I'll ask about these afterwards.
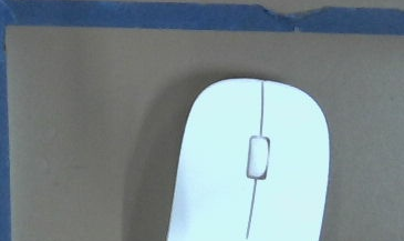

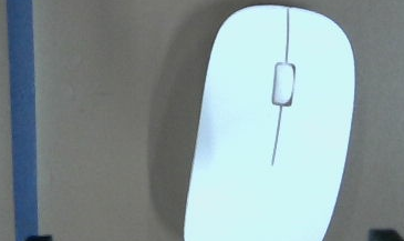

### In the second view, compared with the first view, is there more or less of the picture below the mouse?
more

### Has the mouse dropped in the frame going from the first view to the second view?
no

